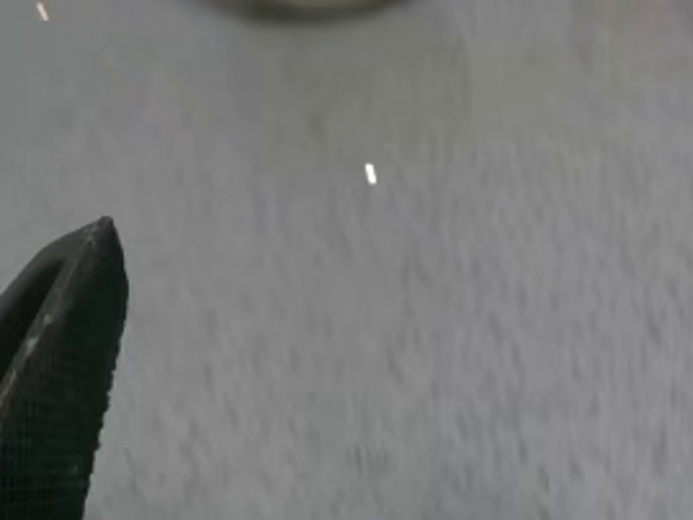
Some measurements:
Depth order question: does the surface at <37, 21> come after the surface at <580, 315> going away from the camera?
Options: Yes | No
Yes
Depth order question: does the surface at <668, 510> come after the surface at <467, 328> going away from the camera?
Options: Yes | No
No
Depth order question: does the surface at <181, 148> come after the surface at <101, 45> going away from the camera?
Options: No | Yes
No
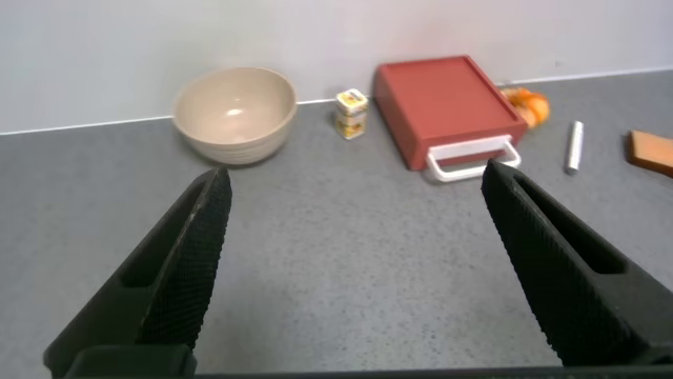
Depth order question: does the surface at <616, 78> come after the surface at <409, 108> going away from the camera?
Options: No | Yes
Yes
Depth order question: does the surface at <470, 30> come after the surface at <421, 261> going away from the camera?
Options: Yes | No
Yes
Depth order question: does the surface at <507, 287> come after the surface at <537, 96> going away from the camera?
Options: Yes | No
No
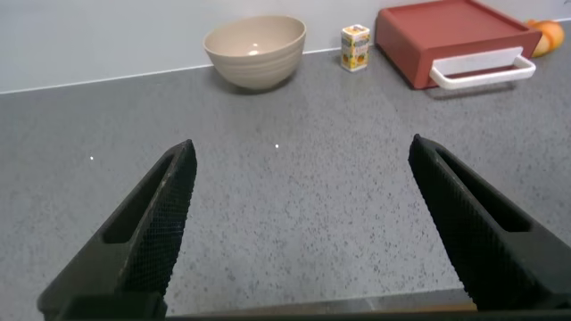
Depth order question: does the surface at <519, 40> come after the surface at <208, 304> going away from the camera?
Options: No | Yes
Yes
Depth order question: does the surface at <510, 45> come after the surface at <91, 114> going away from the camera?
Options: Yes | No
No
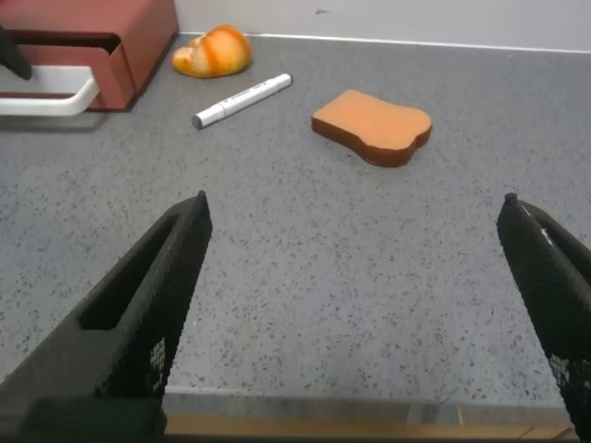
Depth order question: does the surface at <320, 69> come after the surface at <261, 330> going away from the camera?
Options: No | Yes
Yes
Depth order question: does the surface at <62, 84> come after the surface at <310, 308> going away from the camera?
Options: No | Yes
Yes
